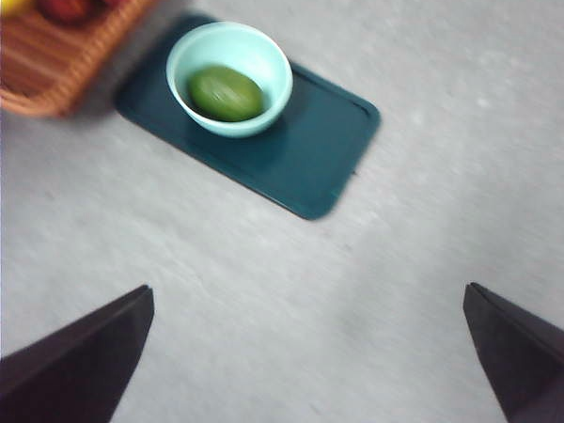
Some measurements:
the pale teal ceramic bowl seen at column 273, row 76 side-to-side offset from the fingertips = left: 3.8 centimeters
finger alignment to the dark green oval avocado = left: 8.4 centimeters and up: 1.3 centimeters
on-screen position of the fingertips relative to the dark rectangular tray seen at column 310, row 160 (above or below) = below
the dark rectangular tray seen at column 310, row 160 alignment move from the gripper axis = right: 0.2 centimeters and down: 6.0 centimeters
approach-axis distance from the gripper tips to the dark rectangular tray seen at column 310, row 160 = 34.5 centimeters
